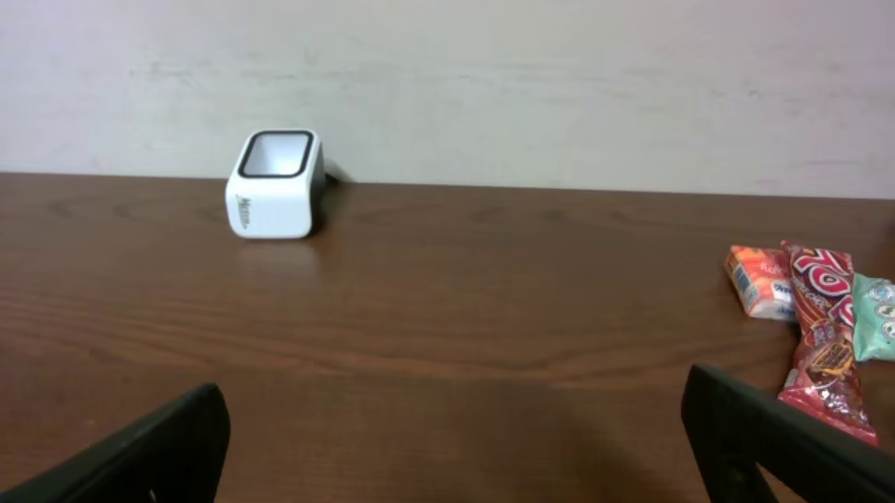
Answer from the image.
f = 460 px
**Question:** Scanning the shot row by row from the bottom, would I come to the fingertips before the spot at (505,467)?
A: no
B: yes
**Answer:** A

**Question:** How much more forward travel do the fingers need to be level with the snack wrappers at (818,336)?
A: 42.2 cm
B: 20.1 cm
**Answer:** B

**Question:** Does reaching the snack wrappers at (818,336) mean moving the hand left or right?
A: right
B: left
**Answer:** A

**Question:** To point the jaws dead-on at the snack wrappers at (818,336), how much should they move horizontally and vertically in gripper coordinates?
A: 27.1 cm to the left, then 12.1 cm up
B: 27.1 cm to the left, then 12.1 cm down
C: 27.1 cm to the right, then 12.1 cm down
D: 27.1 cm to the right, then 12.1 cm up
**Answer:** C

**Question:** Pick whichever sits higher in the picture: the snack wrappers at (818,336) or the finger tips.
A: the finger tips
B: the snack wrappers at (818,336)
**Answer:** B

